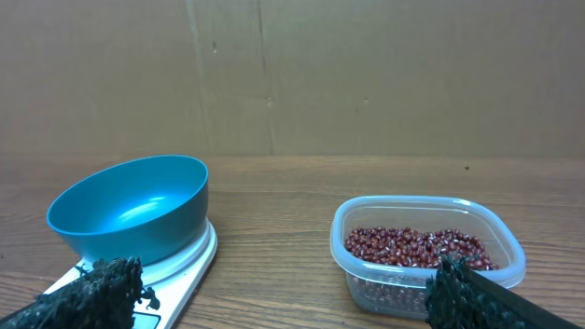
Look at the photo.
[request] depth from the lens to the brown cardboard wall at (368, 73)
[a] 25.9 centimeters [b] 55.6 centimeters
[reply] [b] 55.6 centimeters
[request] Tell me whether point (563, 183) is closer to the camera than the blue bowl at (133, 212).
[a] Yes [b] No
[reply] [b] No
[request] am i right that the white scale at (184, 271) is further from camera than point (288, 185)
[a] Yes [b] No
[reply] [b] No
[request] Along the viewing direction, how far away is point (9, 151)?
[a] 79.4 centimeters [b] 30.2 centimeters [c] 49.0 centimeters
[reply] [a] 79.4 centimeters
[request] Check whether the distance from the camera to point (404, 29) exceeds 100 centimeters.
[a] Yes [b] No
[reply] [b] No
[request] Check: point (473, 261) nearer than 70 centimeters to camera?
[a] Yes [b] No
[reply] [a] Yes
